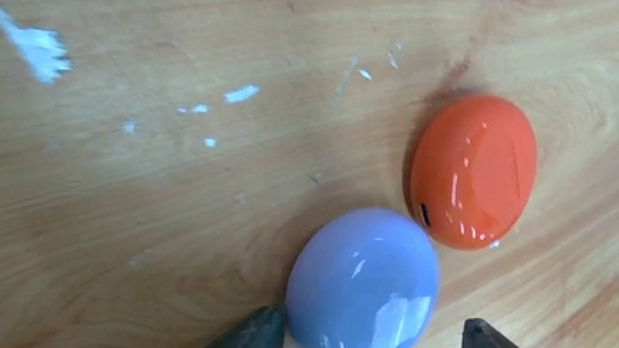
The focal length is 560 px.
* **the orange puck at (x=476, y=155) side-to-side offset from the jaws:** 0.031 metres right
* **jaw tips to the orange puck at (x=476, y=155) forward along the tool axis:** 0.044 metres
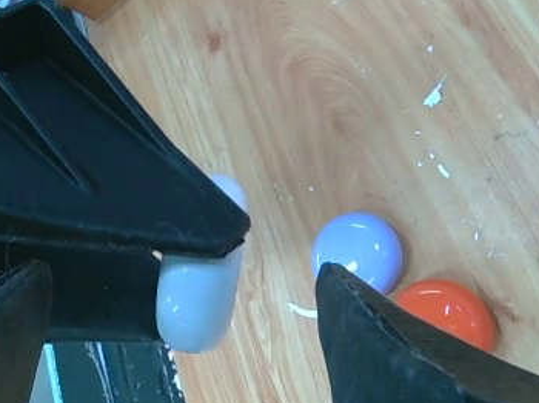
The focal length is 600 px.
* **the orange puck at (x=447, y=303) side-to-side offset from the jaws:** 0.118 metres right
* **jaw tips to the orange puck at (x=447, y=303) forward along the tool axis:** 0.062 metres
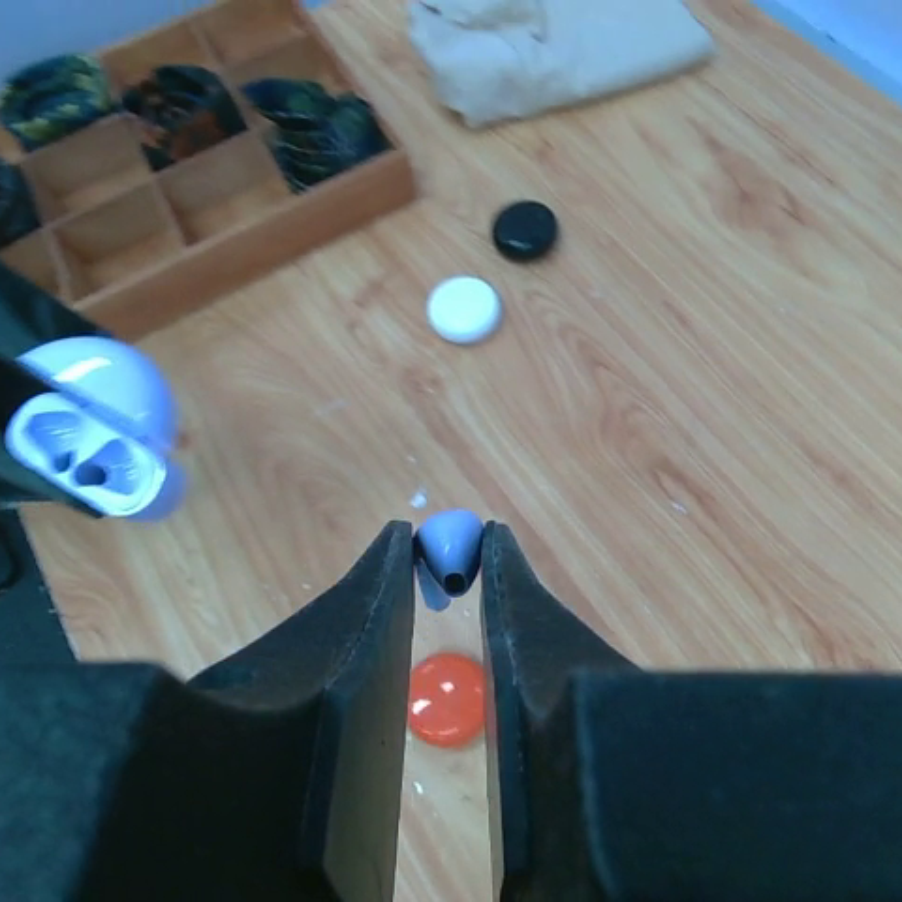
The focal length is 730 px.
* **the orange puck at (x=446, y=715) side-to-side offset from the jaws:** 0.012 metres left
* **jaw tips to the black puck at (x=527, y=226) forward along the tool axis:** 0.376 metres
